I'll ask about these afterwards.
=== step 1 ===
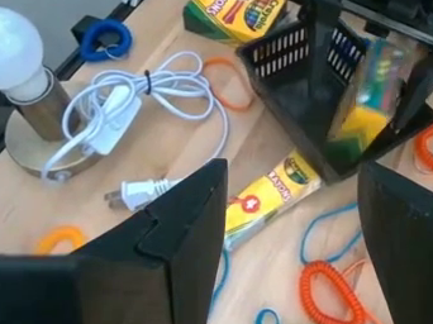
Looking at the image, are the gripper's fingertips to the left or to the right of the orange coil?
Left
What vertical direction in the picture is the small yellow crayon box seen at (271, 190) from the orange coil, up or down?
Up
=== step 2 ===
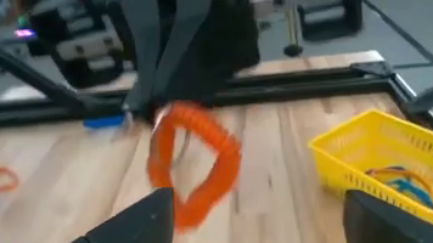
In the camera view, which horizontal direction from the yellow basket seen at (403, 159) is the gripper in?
Left
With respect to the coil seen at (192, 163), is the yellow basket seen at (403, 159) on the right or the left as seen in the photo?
Right
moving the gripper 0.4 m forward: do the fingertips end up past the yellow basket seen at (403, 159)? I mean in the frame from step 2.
Yes
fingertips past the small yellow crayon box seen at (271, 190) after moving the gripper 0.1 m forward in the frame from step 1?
No
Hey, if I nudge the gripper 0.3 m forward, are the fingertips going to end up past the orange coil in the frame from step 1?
Yes
